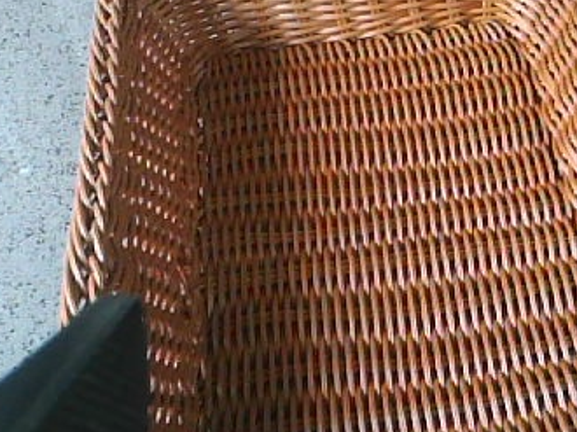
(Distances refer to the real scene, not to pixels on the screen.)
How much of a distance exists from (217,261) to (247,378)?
56 mm

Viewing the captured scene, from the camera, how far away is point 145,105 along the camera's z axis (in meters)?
0.41

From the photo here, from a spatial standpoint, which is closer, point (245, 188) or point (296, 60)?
point (245, 188)

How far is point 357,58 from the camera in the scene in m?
0.45

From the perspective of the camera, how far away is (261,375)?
1.192 feet

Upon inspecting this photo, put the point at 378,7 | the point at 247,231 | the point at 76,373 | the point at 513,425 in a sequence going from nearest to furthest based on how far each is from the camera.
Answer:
the point at 76,373, the point at 513,425, the point at 247,231, the point at 378,7

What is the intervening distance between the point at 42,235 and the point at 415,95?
191 millimetres

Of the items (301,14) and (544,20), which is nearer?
(544,20)

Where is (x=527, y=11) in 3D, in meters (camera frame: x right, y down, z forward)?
(0.124, -0.106, 0.430)

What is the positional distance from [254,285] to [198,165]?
0.07m

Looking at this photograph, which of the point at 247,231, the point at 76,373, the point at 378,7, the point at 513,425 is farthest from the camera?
the point at 378,7

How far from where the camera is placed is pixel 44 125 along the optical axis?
468 mm

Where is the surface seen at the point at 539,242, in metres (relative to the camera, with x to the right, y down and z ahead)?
(0.111, 0.012, 0.373)

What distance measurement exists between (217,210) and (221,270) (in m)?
0.03

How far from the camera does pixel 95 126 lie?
375mm

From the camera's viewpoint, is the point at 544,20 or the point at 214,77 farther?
the point at 214,77

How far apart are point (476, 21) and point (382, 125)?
86 mm

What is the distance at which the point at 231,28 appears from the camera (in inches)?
17.94

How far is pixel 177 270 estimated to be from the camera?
38.1 cm

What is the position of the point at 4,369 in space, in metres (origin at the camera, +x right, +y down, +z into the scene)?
(-0.119, 0.064, 0.396)

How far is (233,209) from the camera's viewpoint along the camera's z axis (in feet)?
1.33

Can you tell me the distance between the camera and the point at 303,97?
17.16 inches

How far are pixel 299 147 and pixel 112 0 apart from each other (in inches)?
4.43
